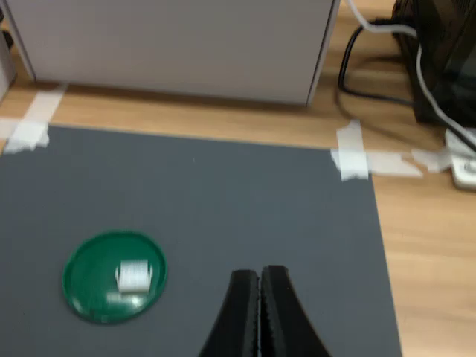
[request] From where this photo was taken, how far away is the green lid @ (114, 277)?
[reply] 39.6 centimeters
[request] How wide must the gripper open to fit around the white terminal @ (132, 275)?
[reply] 3.1 centimeters
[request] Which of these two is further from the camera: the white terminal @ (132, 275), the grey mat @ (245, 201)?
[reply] the grey mat
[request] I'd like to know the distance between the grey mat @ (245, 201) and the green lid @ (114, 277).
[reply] 14.5 centimeters
